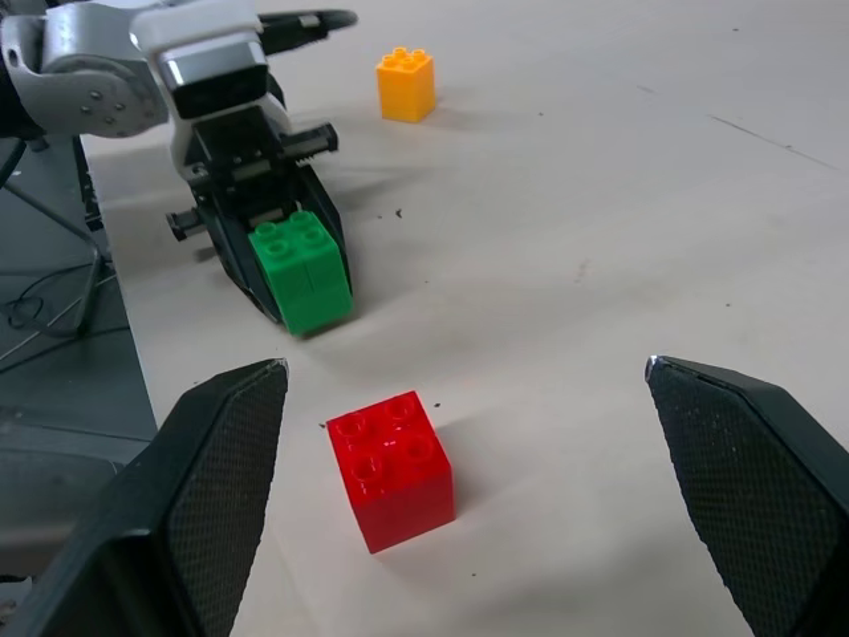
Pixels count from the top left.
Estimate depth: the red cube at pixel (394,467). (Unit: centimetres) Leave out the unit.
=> 14.8
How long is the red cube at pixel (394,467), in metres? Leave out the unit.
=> 0.044
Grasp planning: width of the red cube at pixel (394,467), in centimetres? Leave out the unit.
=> 2.9
